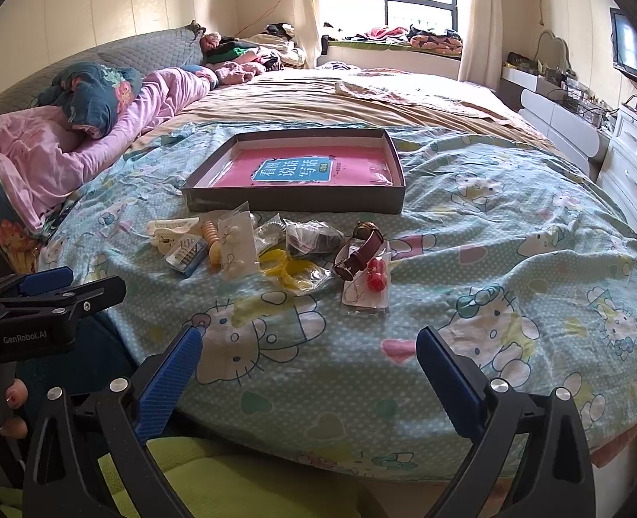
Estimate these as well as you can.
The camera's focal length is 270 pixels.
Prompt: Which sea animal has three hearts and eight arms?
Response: An octopus has three hearts and eight arms.

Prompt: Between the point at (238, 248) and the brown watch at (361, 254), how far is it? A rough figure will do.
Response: Roughly 0.12 m.

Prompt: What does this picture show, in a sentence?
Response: Black and blue gripper jaws are in front of a bed with a cartoon-print cover, on which sit a shallow box and several small items, some in clear packets.

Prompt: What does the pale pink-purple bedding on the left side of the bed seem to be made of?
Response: It seems to be made of soft, slightly shiny fabric.

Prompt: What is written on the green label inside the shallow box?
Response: The label inside the box is blue, not green, and its writing is hard to make out.

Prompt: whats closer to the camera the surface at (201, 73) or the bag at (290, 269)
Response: The bag at (290, 269), by the look of it.

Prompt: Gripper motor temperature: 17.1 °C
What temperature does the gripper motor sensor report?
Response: 17.1 °C

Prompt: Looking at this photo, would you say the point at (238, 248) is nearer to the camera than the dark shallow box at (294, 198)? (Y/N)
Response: Y

